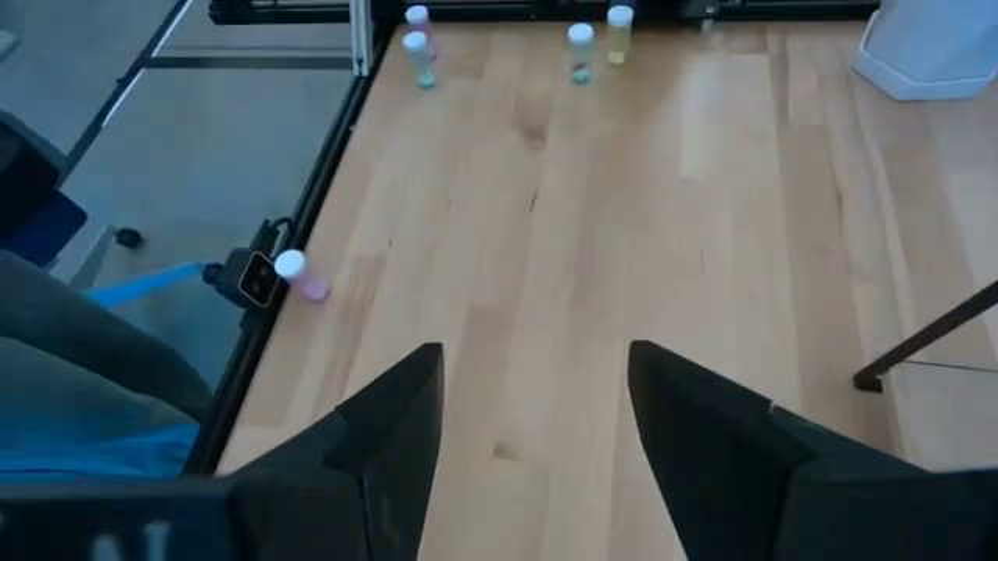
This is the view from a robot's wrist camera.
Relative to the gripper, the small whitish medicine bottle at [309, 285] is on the left.
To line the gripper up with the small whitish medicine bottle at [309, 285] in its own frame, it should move 18.6 cm to the left and 11.7 cm down.
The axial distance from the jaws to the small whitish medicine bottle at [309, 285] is 34.8 cm.
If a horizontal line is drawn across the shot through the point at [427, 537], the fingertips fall above it.
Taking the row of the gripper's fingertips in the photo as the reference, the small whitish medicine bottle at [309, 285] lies above it.
